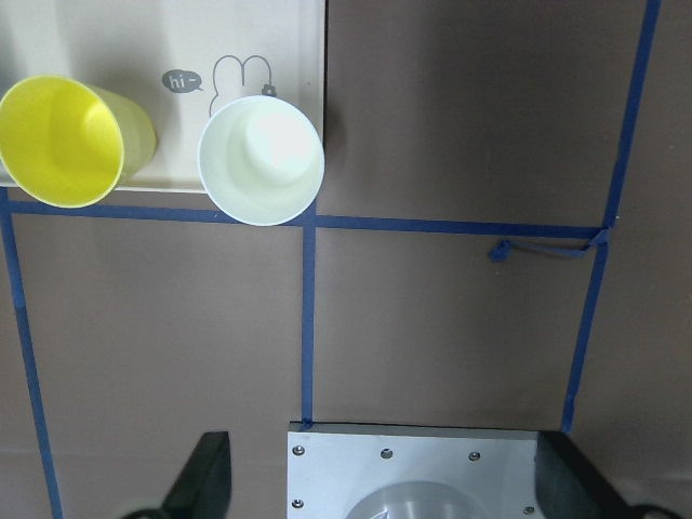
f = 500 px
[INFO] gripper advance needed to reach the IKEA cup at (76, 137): 20.5 cm
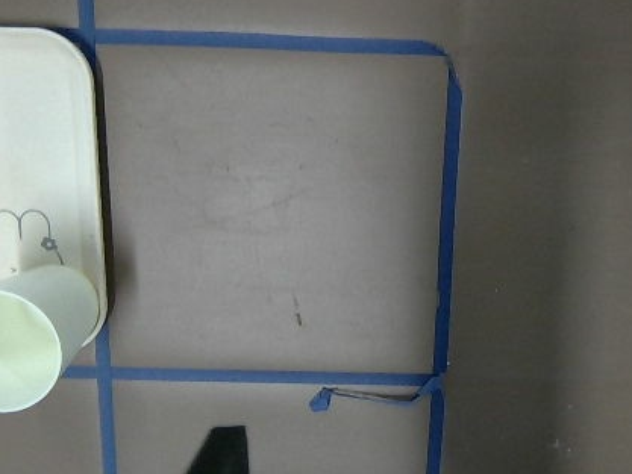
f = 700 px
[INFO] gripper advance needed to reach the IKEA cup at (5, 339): 26.6 cm
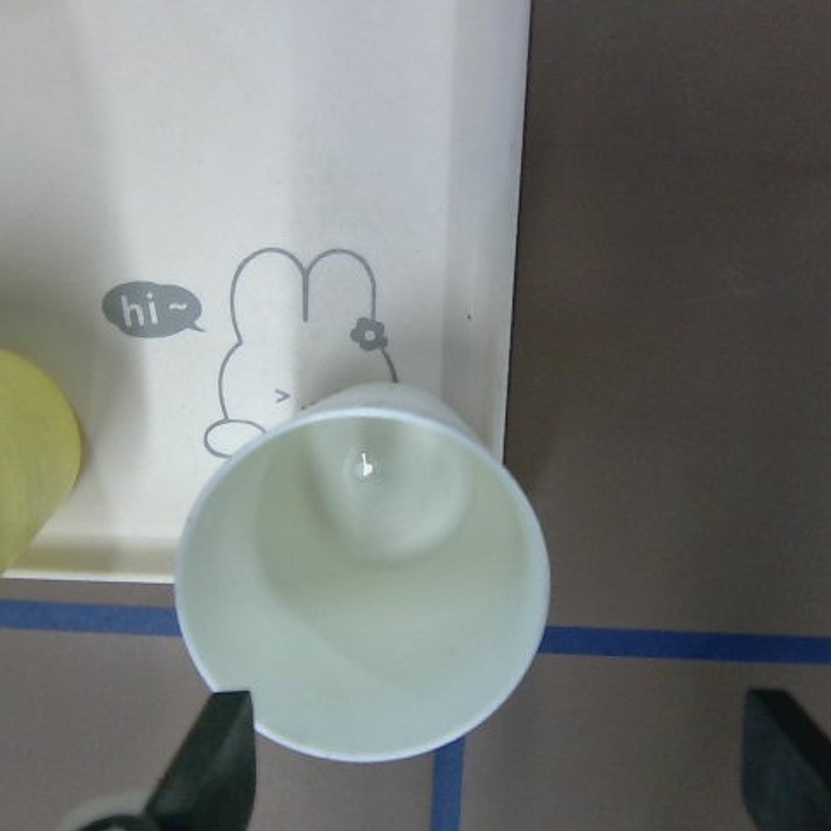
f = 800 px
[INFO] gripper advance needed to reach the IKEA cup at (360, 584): 7.8 cm
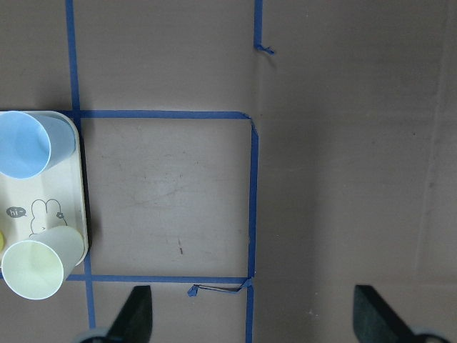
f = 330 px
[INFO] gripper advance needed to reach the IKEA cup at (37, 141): 29.2 cm
